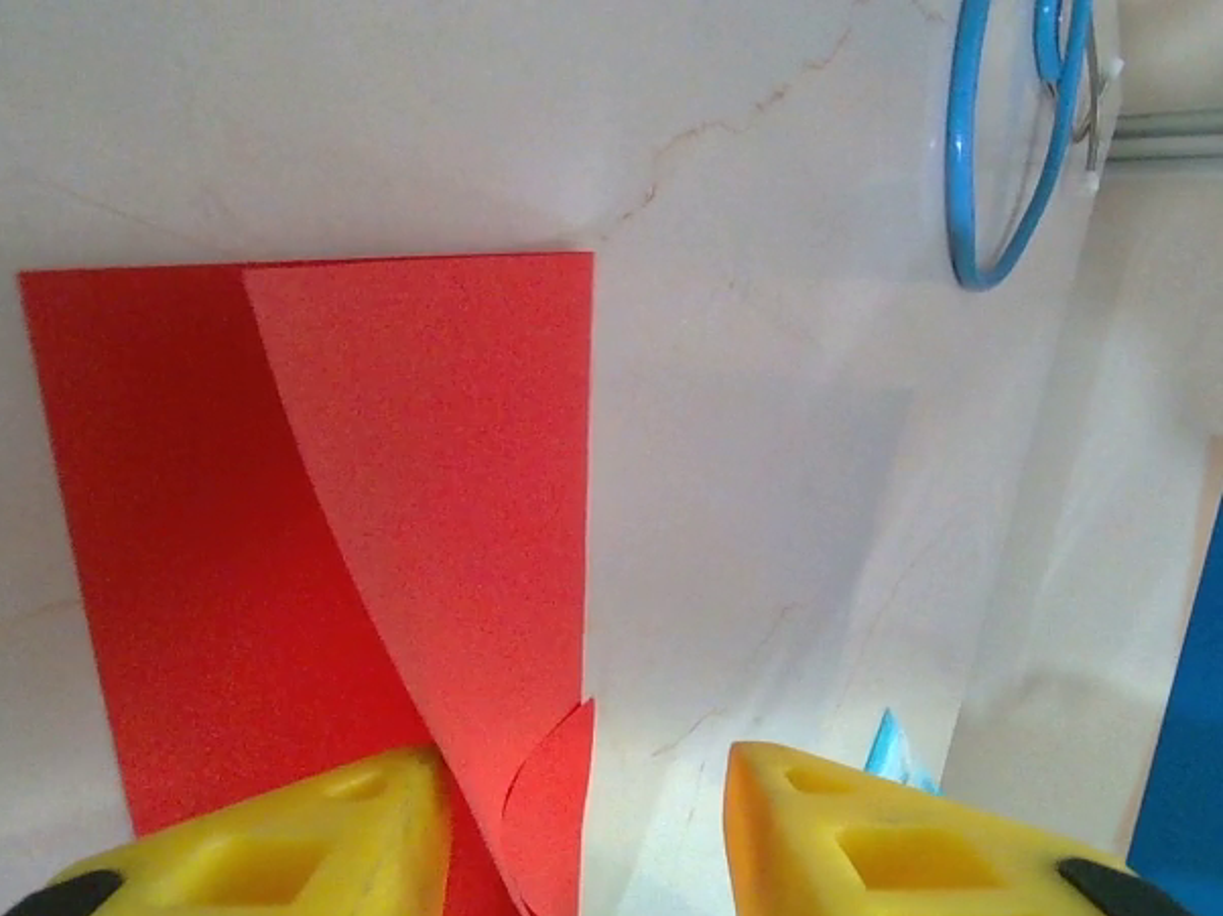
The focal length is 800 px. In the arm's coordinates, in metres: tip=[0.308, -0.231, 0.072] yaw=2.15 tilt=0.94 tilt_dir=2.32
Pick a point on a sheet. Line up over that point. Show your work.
Sheet: at (330, 508)
Spot straight below the gripper: (316, 653)
Offset right in the image ≈ 0.005 m
Offset up in the image ≈ 0.023 m
Image right, in the arm's axes = (cos(yaw), sin(yaw)) = (cos(2.15), sin(2.15)) = (-0.547, 0.837)
Image up, in the arm's axes = (-sin(yaw), cos(yaw)) = (-0.837, -0.547)
Move = offset right × image right + offset up × image up = 0.005 × (-0.547, 0.837) + 0.023 × (-0.837, -0.547) = (-0.022, -0.008) m
Goal = tip + move = (0.308, -0.231) + (-0.022, -0.008) = (0.286, -0.239) m
Distance to move = √((-0.022)² + (-0.008)²) = 0.023 m
Lined up already (within 0.02 m)? 0.023 ≥ 0.02, so no
